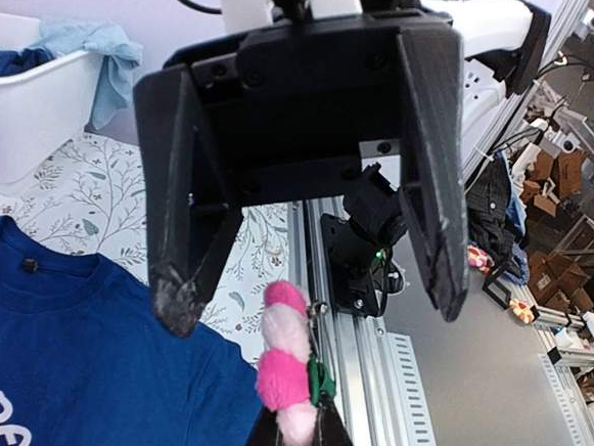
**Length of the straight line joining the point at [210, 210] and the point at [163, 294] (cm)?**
5.7 cm

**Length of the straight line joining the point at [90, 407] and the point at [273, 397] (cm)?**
25.1 cm

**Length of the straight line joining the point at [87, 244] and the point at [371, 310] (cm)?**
36.1 cm

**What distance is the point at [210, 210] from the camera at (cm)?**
12.5 cm

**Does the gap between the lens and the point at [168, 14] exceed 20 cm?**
Yes

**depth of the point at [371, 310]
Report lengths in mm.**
439 mm

